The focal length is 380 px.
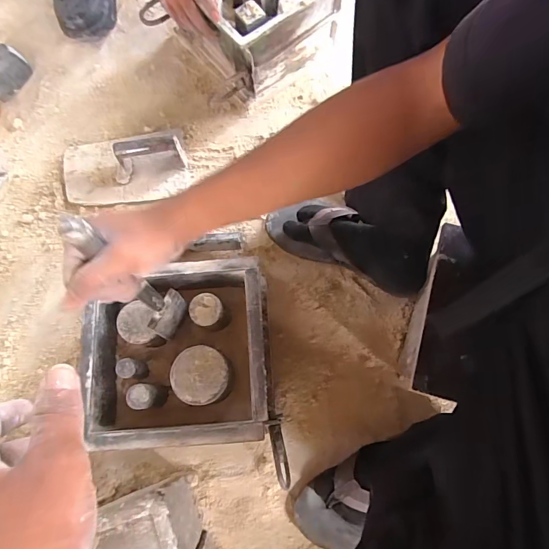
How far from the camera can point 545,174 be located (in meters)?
0.390

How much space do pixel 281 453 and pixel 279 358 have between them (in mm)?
146

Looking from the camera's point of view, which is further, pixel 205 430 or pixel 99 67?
pixel 99 67

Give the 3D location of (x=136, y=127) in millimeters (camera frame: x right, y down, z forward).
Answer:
(-261, -277, 733)

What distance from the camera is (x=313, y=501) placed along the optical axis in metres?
0.520

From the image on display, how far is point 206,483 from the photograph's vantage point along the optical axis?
53.8 cm

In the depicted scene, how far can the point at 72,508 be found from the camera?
0.129 m

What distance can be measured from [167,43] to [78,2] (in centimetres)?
16.5

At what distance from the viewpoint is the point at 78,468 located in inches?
5.63

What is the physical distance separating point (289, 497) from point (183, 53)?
83.1 centimetres

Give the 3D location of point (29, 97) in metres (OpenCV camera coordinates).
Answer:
(-0.493, -0.354, 0.779)

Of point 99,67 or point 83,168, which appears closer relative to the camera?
point 83,168

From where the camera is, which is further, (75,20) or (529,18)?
(75,20)

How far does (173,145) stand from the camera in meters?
0.647

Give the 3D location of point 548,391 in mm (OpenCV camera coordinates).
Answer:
(210, 90, 285)

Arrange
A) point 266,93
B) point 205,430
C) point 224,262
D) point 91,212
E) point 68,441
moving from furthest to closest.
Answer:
point 266,93 > point 91,212 > point 224,262 > point 205,430 > point 68,441

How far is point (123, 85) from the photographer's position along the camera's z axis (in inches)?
29.83

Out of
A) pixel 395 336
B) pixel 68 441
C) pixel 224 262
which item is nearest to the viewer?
pixel 68 441

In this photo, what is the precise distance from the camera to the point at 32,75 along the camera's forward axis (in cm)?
78.2

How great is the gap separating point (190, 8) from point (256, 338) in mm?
568

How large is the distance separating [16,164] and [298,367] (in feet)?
2.134

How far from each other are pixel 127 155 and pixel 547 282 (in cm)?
61.4

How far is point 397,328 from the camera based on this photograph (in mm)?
605
